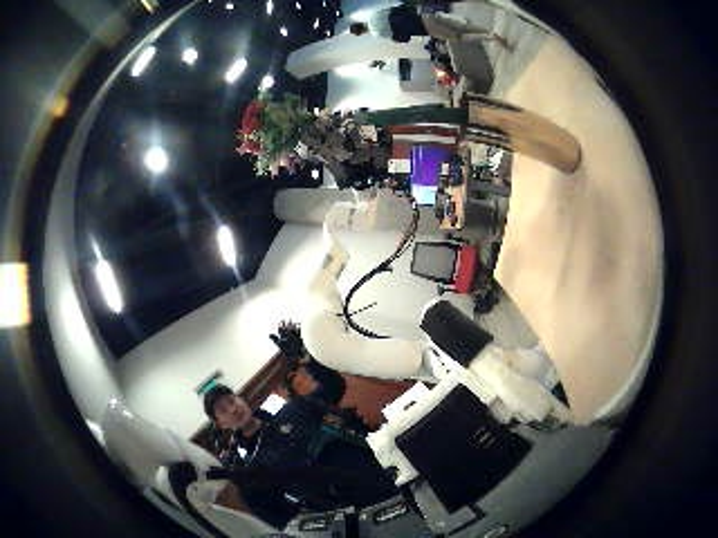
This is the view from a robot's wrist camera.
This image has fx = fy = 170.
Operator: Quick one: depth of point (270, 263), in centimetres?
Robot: 250.8 centimetres.
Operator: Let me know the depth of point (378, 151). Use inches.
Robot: 14.4 inches.
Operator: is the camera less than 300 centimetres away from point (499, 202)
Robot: Yes.
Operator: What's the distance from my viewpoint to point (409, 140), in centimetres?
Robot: 322.9 centimetres.
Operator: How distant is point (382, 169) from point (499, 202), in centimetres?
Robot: 204.7 centimetres.
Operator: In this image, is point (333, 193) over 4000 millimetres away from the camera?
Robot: No.
